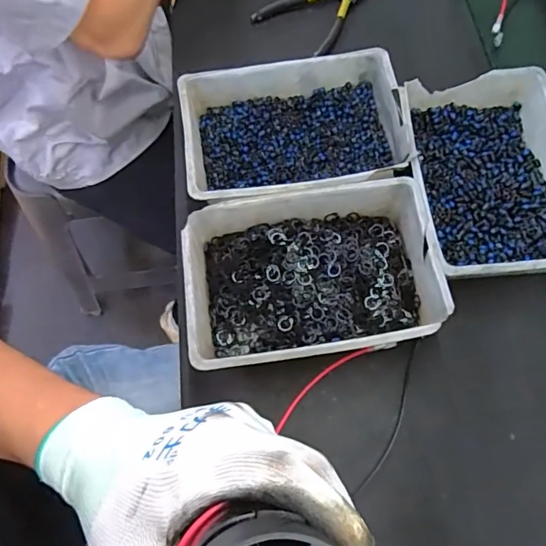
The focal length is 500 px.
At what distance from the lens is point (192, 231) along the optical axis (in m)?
0.424

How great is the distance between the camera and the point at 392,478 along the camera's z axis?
0.384 meters

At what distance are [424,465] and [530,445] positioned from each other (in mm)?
86

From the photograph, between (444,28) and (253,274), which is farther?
(444,28)

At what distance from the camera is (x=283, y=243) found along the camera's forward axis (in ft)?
1.445

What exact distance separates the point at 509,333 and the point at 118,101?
0.559 m

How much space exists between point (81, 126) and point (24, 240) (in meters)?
0.770

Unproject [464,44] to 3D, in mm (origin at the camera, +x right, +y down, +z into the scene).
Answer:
(244, -291, 634)

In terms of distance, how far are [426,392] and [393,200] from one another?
0.168m

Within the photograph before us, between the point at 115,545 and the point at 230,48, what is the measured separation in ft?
1.790

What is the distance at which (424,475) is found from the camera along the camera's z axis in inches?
15.21

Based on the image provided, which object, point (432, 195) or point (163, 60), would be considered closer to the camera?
point (432, 195)

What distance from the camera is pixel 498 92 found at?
1.641ft

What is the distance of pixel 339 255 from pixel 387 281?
4.7 centimetres

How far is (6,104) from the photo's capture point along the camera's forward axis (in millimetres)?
665

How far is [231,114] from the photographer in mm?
505

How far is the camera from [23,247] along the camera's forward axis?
131.0 cm

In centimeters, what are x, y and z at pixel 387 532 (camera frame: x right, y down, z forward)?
(8.4, 19.2, 36.7)

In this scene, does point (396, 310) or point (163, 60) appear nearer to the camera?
point (396, 310)

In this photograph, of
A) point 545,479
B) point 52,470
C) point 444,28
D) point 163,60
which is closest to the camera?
point 52,470

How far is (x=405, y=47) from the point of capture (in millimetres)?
634

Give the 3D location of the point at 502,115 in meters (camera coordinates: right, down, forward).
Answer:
(0.233, -0.160, 0.505)

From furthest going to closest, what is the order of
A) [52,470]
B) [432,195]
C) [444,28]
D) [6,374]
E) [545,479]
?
[444,28], [432,195], [545,479], [6,374], [52,470]
